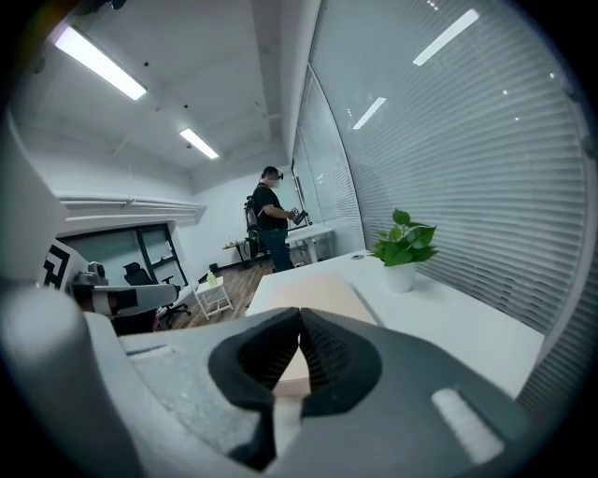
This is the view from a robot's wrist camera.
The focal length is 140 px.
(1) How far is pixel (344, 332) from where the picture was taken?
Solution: about 73 millimeters
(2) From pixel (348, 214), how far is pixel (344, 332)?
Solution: about 1186 millimeters
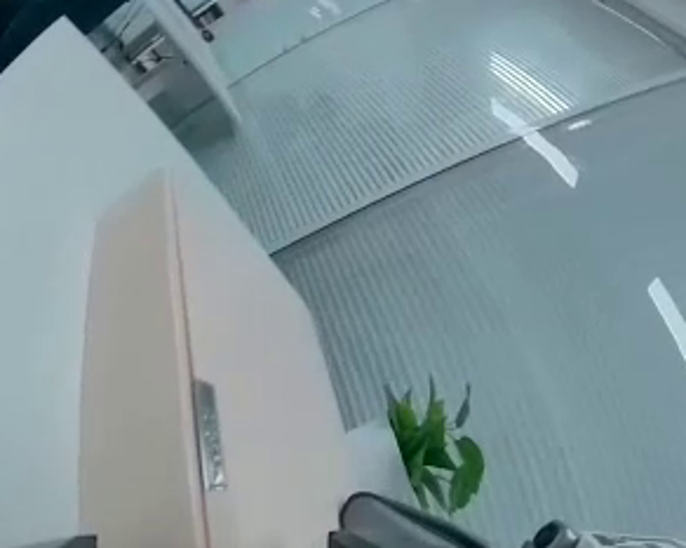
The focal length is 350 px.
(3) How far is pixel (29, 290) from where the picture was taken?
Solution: about 118 millimeters
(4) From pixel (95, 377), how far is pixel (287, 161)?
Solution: about 1157 millimeters
